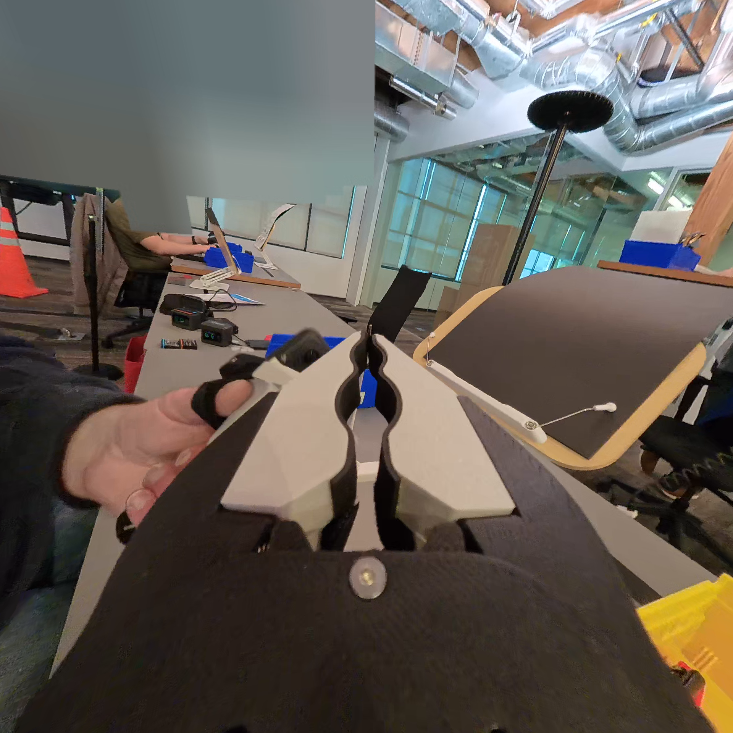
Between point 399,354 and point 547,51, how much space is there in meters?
4.019

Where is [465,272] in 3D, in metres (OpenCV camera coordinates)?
(1.347, -1.284, 4.197)

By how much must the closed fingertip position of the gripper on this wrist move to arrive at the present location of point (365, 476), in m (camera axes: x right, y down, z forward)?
(-0.003, 0.187, 0.331)

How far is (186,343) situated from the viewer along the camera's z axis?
823 mm

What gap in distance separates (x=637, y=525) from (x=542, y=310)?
0.395 meters

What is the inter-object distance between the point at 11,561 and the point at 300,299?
1.626m

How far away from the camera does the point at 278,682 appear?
0.040 m

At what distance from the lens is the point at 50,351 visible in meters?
2.017

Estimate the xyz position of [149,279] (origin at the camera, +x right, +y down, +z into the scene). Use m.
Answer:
(-1.446, -0.582, 2.053)

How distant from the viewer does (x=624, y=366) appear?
1.254 feet

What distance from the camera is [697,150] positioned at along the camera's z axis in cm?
288.5

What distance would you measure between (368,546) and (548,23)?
14.420 feet

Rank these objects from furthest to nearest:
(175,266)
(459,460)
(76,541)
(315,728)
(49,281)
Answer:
1. (49,281)
2. (175,266)
3. (76,541)
4. (459,460)
5. (315,728)

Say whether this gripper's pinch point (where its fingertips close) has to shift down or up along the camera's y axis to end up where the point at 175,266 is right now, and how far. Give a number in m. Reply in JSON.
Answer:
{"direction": "up", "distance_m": 0.548}

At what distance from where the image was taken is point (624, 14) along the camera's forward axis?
2124mm

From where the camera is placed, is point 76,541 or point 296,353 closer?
point 296,353

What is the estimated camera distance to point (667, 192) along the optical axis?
3112 millimetres

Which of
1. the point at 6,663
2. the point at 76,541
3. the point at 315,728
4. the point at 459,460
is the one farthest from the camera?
the point at 76,541

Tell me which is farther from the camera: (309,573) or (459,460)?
(459,460)

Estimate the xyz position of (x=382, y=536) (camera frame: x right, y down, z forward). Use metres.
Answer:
(0.020, 0.214, 0.386)

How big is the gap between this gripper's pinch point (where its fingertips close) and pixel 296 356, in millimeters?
152

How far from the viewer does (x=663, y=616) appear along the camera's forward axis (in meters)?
0.271

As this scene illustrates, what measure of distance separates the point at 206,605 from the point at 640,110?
4.302 metres

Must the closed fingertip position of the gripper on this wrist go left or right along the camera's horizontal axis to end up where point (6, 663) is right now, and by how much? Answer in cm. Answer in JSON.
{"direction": "left", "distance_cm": 29.1}

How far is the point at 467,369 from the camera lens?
486 mm

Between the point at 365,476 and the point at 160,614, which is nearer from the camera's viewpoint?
the point at 160,614

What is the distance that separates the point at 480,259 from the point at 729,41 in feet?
7.457
